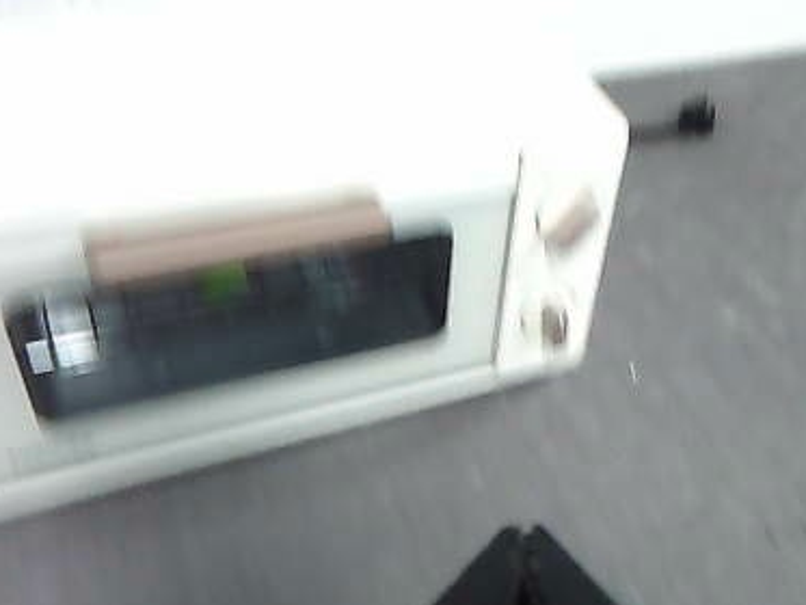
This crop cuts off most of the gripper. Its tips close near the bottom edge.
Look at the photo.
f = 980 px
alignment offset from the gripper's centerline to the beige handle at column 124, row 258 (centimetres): 17.3 left, 3.6 down
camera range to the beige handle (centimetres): 42.5
